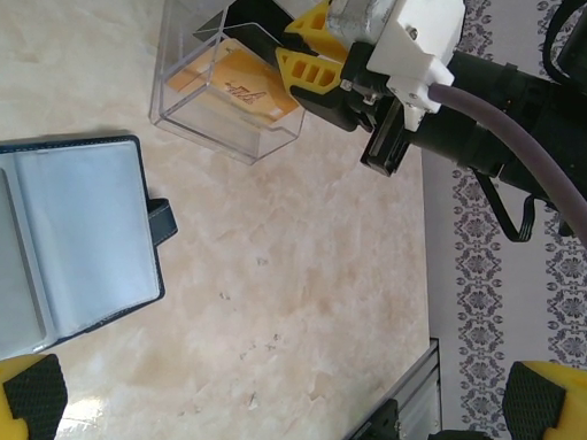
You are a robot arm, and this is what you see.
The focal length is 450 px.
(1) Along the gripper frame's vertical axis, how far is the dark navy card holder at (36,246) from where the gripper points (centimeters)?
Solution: Down 3.8cm.
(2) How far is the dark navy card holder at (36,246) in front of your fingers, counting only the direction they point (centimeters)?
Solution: 11.9cm.
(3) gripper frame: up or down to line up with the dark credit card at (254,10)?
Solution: Up.
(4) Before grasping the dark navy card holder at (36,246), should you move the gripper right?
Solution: No.
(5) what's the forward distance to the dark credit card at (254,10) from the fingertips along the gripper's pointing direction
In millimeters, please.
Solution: 237mm.
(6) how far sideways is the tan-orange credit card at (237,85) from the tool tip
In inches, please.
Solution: Left 1.3in.
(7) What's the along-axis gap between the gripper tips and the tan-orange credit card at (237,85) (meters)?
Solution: 0.245m.
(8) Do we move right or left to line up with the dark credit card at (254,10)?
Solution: Left.
